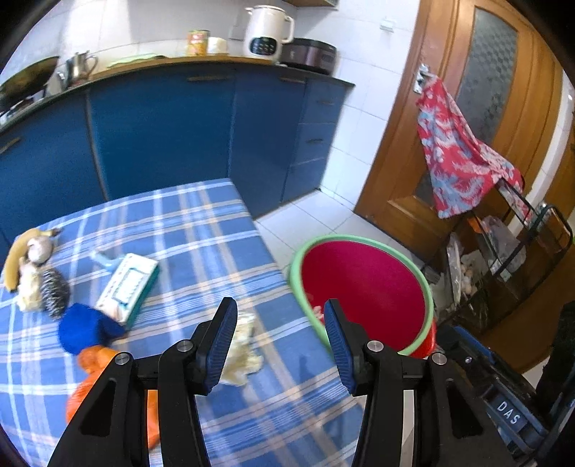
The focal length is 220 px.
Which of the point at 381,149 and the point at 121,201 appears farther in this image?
the point at 381,149

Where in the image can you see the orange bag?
(79, 396)

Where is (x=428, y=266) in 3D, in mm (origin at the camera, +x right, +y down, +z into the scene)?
(779, 111, 994)

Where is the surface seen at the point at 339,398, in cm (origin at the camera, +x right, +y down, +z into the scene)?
(5.9, 15.6, 18.2)

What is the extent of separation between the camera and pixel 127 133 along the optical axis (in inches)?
17.09

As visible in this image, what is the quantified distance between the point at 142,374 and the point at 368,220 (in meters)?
1.444

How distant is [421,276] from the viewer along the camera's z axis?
33.7cm

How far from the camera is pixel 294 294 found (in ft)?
0.879

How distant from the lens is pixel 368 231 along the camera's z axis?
51.09 inches

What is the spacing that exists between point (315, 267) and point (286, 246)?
27.36 inches

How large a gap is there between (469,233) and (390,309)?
0.734m

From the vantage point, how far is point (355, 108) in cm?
106.3

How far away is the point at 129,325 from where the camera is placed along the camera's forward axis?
189mm

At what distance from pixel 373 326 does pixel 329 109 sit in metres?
1.093

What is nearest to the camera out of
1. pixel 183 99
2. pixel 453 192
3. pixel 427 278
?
pixel 183 99

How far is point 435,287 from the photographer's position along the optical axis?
81.8 centimetres

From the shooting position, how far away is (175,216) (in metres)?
0.329

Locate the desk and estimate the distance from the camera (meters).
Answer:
[201,230], 0.315 meters

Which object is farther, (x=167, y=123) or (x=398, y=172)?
(x=398, y=172)

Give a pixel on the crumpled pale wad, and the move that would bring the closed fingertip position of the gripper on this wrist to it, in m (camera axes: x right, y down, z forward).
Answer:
[241,356], offset (-0.037, 0.066, 0.051)
